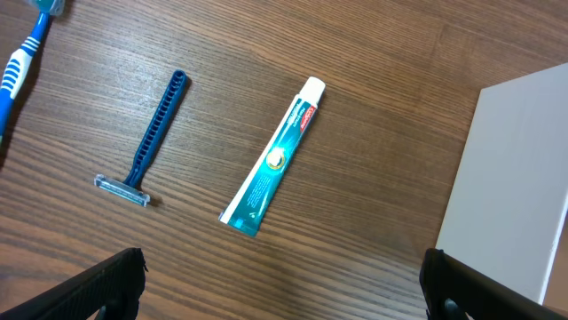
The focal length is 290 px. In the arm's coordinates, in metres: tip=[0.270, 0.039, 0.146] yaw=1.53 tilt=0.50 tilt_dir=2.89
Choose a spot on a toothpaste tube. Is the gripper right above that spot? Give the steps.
Toothpaste tube: at (241, 216)
Going straight down, the gripper lands at: (263, 205)
Error right in the picture ≈ -0.019 m
Error up in the picture ≈ -0.009 m
Picture right, in the arm's axes = (cos(yaw), sin(yaw)) = (cos(1.53), sin(1.53)) = (0.041, 0.999)
Picture up, in the arm's axes = (-sin(yaw), cos(yaw)) = (-0.999, 0.041)
Move = error right × picture right + error up × picture up = -0.019 × (0.041, 0.999) + (-0.009) × (-0.999, 0.041) = (0.008, -0.019) m
Goal = tip + move = (0.270, 0.039) + (0.008, -0.019) = (0.278, 0.020) m
Length of the move = √(0.008² + (-0.019)²) = 0.021 m
Lined up (within 0.02 m)? 0.021 ≥ 0.02, so no
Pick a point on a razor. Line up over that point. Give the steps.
Razor: at (122, 189)
Going straight down, the gripper lands at: (263, 205)
Error right in the picture ≈ -0.111 m
Error up in the picture ≈ 0.014 m
Picture right, in the arm's axes = (cos(yaw), sin(yaw)) = (cos(1.53), sin(1.53)) = (0.041, 0.999)
Picture up, in the arm's axes = (-sin(yaw), cos(yaw)) = (-0.999, 0.041)
Move = error right × picture right + error up × picture up = -0.111 × (0.041, 0.999) + 0.014 × (-0.999, 0.041) = (-0.019, -0.110) m
Goal = tip + move = (0.270, 0.039) + (-0.019, -0.110) = (0.251, -0.071) m
Length of the move = √((-0.019)² + (-0.110)²) = 0.112 m
Lined up before the move (within 0.02 m)? 0.112 ≥ 0.02, so no
